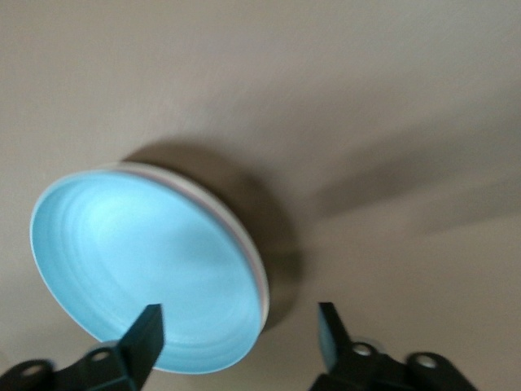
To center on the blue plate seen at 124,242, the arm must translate left.
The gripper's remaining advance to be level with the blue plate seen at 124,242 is 90 mm.
